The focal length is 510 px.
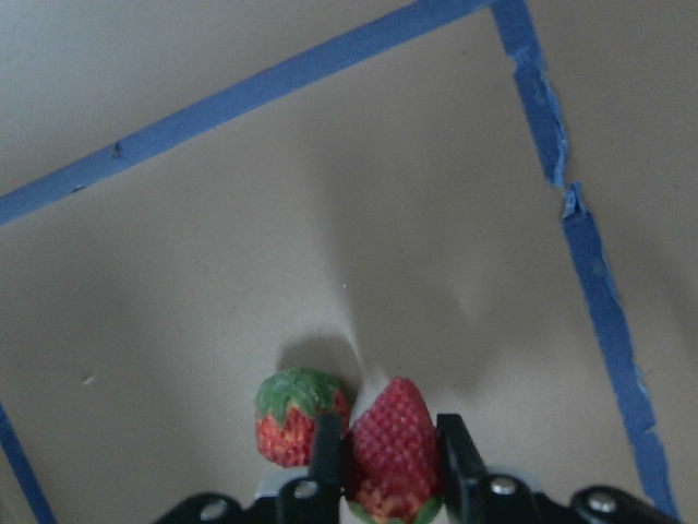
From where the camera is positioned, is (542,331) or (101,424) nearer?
(542,331)

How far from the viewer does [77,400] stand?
199 millimetres

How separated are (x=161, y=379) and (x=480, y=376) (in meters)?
0.12

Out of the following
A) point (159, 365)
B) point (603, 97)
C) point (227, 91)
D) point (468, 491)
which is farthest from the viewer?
point (159, 365)

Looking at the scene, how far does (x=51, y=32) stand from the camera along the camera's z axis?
17.8 cm

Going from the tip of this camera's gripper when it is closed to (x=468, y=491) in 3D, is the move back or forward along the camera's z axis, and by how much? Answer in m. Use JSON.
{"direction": "back", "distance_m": 0.045}

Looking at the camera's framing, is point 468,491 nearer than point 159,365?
Yes

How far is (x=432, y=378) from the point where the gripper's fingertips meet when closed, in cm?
2.7

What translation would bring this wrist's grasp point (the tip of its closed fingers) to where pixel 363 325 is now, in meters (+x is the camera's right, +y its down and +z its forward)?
(-0.008, -0.037, 0.012)

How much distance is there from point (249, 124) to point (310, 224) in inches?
1.53

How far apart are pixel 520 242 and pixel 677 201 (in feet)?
0.15

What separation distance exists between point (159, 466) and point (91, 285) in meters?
0.07

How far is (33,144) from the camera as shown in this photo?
0.610 ft

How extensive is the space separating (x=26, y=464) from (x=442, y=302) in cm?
18.4

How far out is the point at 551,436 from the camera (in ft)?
0.55

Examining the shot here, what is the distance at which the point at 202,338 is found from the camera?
18.5cm

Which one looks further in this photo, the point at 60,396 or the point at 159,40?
the point at 60,396

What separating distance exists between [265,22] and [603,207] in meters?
0.12

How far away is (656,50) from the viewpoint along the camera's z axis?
0.471 ft

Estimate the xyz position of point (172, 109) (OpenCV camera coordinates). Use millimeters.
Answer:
(-61, -53, 173)

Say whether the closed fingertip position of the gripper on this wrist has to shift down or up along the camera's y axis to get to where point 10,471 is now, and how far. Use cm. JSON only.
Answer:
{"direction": "down", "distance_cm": 2.9}

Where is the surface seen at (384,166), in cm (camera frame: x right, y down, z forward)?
(1.1, -3.1, 16.3)

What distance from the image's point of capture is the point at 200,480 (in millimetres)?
194

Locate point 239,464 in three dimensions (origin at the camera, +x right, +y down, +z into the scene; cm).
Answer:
(-4.2, 7.5, 19.0)

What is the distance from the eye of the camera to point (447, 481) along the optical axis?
0.437 feet

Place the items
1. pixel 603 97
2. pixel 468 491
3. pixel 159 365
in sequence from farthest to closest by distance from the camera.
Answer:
1. pixel 159 365
2. pixel 603 97
3. pixel 468 491

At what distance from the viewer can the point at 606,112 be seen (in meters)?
0.15
